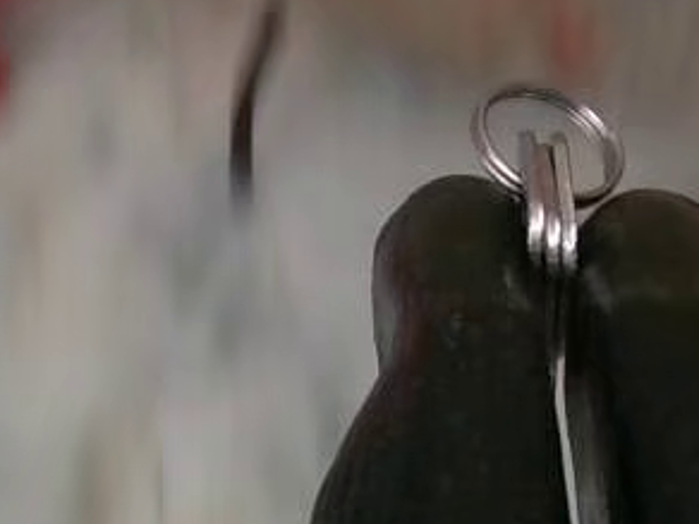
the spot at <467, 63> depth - 69.6 cm
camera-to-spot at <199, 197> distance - 98.3 cm
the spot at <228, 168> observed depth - 99.9 cm
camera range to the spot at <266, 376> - 87.1 cm
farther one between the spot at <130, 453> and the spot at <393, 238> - The spot at <130, 453>
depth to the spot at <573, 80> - 64.7 cm
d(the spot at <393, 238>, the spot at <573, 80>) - 58.7 cm
